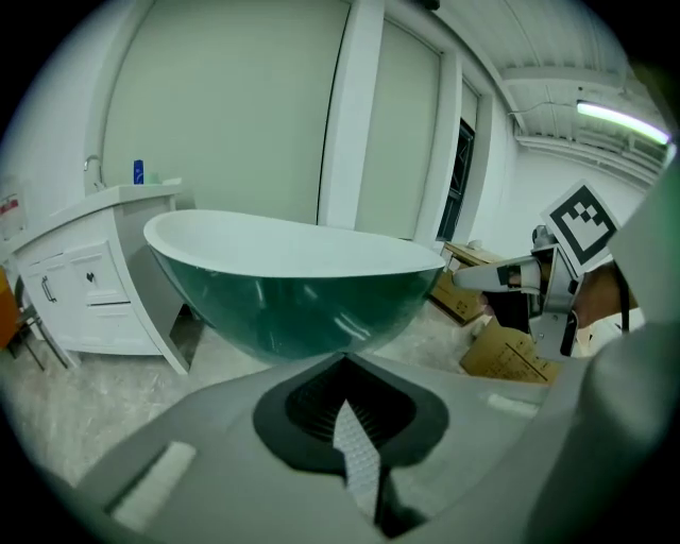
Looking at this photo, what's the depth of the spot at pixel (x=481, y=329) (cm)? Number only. 91.6
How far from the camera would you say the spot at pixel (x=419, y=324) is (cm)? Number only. 104.1
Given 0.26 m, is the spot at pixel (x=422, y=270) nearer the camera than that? No
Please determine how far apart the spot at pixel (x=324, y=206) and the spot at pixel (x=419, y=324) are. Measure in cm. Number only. 102.4
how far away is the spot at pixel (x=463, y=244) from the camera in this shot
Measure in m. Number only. 1.205
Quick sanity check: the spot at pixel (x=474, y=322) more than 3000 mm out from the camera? No
